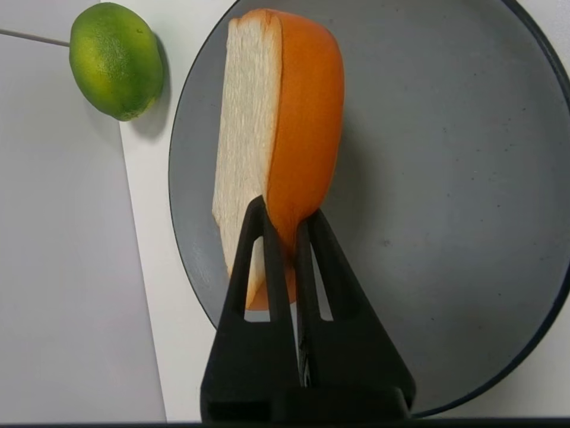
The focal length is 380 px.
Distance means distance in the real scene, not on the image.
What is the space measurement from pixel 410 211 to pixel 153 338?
26.5 centimetres

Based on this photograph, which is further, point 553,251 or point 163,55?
point 163,55

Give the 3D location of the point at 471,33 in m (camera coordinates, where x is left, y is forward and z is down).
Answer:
(-0.073, 0.157, -0.071)

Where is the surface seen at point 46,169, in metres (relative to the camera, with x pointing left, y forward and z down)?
(0.195, 0.294, -0.036)

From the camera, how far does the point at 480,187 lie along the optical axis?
6.41 inches

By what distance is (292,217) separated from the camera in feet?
0.36

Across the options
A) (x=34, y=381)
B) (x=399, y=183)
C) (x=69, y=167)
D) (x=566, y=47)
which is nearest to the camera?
(x=566, y=47)

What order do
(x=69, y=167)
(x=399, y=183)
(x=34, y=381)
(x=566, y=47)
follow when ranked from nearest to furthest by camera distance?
(x=566, y=47), (x=399, y=183), (x=34, y=381), (x=69, y=167)

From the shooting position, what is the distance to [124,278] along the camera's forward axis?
1.078 ft

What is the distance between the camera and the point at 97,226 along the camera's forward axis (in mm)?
317

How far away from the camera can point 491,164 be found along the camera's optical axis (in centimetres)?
15.9

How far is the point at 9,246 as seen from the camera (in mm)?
271

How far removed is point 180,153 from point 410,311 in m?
0.17

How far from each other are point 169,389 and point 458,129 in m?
0.31

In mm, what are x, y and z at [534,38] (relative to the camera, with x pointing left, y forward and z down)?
(-89, 145, -63)

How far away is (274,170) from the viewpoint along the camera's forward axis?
0.10 m

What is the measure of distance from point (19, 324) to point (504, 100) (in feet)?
1.09

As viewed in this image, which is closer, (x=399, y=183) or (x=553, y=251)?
(x=553, y=251)

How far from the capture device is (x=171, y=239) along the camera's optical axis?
30.6 cm

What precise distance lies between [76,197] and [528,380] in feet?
1.05

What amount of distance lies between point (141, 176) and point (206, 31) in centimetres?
13.7

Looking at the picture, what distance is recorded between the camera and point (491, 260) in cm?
16.1

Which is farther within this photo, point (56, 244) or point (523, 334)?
point (56, 244)
